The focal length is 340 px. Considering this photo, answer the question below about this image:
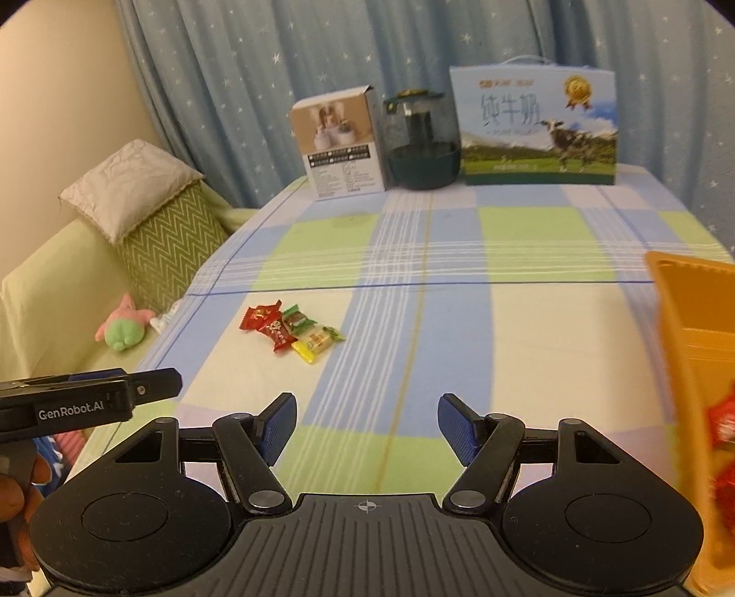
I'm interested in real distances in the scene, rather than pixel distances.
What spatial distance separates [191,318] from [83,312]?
2.981 feet

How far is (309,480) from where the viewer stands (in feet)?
0.764

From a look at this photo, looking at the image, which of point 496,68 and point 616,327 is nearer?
point 616,327

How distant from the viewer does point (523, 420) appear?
0.749 ft

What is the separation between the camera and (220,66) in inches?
35.91

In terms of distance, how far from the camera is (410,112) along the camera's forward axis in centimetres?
47.7

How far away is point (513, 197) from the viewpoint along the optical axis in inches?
18.69

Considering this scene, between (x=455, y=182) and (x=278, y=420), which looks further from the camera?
(x=455, y=182)

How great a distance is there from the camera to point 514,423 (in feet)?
0.287

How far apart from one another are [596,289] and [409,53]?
0.701m

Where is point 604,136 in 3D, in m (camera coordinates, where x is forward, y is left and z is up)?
(0.403, -0.390, 0.295)

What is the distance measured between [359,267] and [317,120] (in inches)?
11.62

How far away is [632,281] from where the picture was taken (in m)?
0.293

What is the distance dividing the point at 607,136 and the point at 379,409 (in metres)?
0.548

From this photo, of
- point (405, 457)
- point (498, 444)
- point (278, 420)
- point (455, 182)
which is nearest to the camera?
point (498, 444)

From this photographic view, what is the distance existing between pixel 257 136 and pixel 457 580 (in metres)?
1.331

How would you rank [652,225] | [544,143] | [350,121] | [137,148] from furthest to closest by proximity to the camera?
[137,148]
[350,121]
[544,143]
[652,225]

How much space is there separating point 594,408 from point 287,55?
108.8 cm

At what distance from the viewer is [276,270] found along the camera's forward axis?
1.510 feet

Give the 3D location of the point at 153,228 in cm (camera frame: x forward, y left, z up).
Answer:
(100.3, 73.1, 30.7)

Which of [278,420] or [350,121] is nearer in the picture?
[278,420]

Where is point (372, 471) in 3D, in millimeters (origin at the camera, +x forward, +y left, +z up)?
(229, -5, -109)

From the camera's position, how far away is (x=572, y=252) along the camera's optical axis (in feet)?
1.148
